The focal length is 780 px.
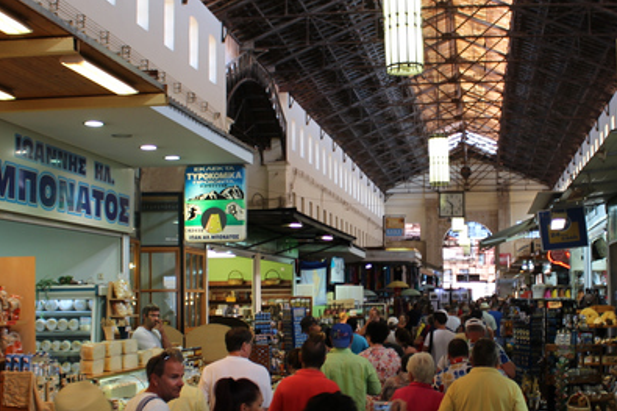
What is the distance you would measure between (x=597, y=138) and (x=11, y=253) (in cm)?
1929

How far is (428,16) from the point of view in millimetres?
23819

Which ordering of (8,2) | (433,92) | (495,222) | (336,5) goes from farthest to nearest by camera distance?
(495,222)
(433,92)
(336,5)
(8,2)

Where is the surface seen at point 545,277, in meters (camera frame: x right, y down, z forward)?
(8.56, 2.58, 27.50)

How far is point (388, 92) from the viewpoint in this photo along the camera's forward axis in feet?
100

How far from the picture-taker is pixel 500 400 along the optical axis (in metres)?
4.86

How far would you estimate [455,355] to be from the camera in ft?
21.7

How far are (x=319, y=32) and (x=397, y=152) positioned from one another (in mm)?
20251

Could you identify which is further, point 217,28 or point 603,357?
point 217,28

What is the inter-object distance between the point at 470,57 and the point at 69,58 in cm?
2437

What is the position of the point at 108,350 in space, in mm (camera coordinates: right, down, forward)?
(-1895, 1391, 7568)

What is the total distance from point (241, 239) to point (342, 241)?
1134cm

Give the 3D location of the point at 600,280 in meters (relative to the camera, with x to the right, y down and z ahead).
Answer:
(7.95, 2.03, 20.65)

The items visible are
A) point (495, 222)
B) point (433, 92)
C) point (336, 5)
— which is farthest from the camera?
point (495, 222)

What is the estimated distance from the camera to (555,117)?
2963 centimetres

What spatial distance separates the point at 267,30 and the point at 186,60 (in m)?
7.01

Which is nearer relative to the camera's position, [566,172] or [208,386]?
[208,386]

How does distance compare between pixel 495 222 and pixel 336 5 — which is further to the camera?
pixel 495 222

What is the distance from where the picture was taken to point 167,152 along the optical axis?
1060cm

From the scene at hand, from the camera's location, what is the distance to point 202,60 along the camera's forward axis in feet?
46.9

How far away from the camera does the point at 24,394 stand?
6.85 m

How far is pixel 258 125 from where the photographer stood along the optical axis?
24.3 metres

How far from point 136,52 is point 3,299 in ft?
17.0
